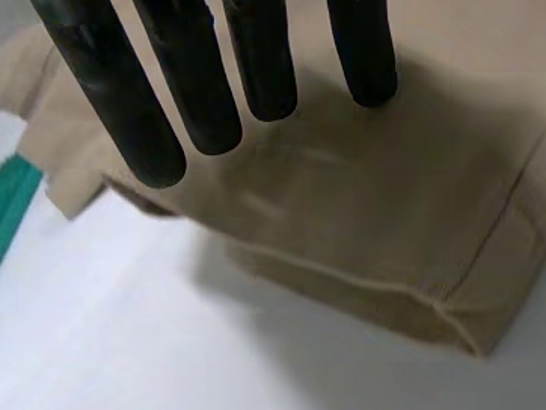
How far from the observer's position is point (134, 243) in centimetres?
28.6

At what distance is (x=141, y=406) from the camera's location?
0.206 m

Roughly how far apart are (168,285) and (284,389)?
8.7 centimetres

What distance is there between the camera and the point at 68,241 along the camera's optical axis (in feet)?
1.084

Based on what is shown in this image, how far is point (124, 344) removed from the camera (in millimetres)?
236

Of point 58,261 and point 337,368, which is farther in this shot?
point 58,261

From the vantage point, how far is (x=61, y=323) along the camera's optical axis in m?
0.276

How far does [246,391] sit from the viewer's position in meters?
0.183

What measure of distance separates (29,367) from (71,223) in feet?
0.325

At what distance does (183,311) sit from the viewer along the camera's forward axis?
228mm

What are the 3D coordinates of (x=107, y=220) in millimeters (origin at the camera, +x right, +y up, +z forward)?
(-84, -9, 318)

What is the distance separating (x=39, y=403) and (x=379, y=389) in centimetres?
15.0

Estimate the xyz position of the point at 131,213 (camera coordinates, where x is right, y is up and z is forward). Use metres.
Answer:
(-0.069, -0.005, 0.308)

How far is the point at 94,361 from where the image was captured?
240mm

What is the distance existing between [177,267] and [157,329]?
3.0 centimetres

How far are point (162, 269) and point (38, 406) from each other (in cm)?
7.1

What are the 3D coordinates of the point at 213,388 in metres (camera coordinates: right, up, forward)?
(-0.019, -0.059, 0.192)

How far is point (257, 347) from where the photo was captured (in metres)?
0.192

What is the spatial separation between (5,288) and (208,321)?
0.173 metres
